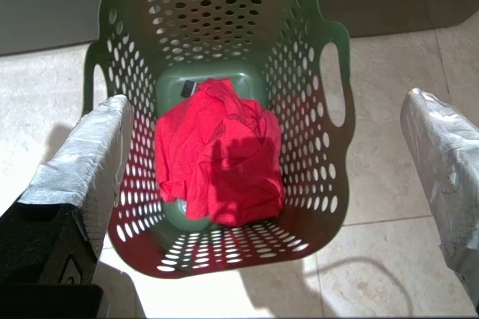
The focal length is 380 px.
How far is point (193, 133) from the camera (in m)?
0.651
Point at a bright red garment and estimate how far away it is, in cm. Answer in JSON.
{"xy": [219, 151], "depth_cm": 62.3}
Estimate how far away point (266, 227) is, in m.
0.606
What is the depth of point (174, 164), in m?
0.651
